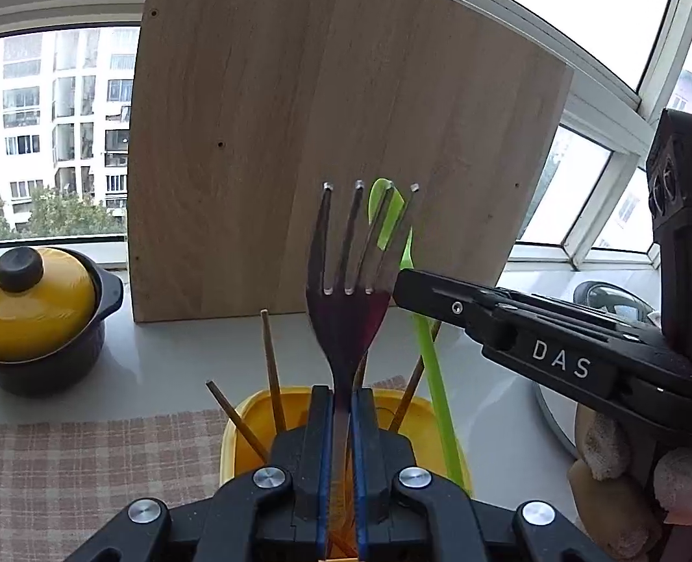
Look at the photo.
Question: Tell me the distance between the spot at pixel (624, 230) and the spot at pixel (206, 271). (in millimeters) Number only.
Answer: 1244

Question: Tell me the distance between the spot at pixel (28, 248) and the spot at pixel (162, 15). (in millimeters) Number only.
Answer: 242

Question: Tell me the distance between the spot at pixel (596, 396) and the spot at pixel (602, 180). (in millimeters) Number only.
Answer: 933

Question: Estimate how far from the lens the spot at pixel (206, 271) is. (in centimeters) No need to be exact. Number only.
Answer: 42

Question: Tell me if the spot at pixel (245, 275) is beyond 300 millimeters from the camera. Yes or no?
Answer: Yes

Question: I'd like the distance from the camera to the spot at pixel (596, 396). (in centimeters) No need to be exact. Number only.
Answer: 9

